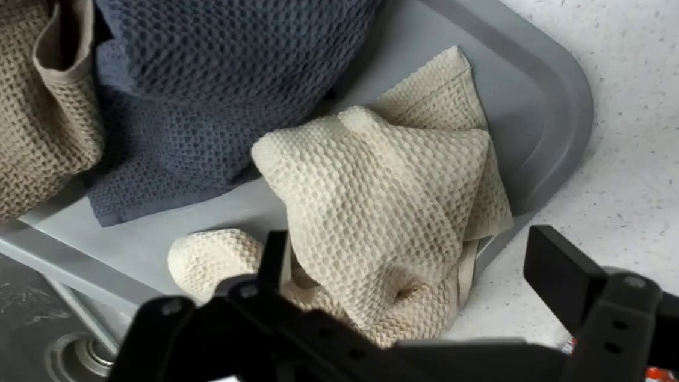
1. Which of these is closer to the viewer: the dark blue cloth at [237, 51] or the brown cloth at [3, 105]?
the dark blue cloth
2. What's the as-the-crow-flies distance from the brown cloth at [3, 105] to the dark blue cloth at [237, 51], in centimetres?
14 centimetres
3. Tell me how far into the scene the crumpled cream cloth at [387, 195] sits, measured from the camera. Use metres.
0.23 metres
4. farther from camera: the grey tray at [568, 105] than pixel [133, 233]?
no
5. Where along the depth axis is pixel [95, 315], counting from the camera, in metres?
0.34 metres
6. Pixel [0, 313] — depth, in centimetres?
51 centimetres
